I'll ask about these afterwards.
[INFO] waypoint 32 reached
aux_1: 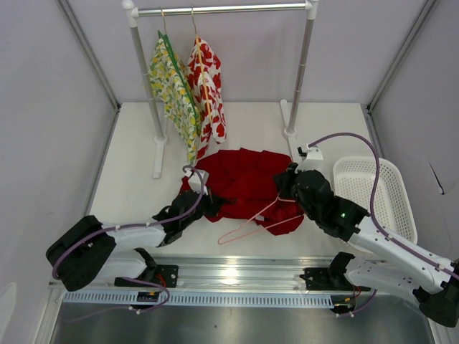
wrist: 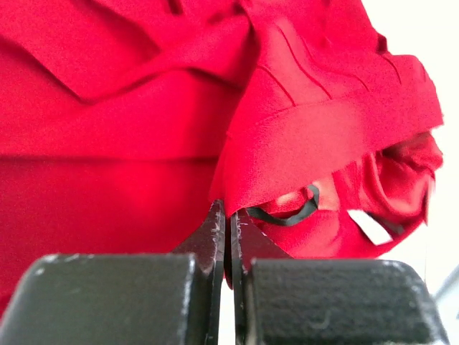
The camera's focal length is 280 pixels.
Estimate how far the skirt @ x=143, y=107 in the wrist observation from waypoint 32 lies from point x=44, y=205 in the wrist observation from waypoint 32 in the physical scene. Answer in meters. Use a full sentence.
A straight line from point x=44, y=205 in the wrist observation from waypoint 32 to the skirt @ x=143, y=107 in the wrist observation from waypoint 32 would be 0.083 m long.

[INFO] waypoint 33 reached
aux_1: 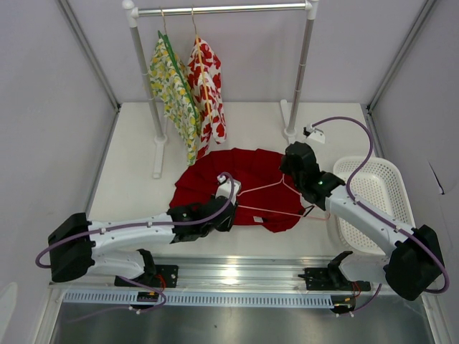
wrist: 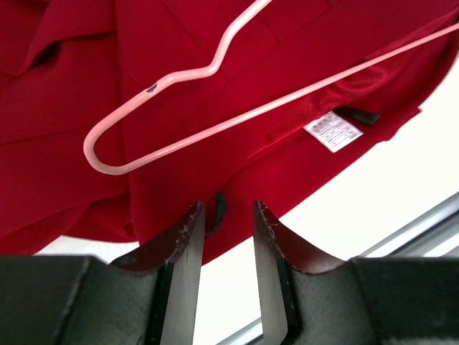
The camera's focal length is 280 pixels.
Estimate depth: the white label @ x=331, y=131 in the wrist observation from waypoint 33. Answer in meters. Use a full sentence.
From where the picture was taken, the white label @ x=331, y=131 in the wrist observation from waypoint 33 is about 0.207 m away.

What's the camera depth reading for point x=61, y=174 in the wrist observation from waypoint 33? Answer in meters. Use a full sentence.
The depth of point x=61, y=174 in the wrist observation from waypoint 33 is 0.192 m.

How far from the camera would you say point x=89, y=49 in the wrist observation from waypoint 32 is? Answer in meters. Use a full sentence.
In camera coordinates, point x=89, y=49 in the wrist observation from waypoint 32 has a depth of 0.183 m.

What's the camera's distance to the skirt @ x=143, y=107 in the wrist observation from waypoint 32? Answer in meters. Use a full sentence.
Seen from the camera, the skirt @ x=143, y=107 in the wrist observation from waypoint 32 lies at a depth of 0.184 m.

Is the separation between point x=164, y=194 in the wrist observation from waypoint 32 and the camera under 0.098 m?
nope

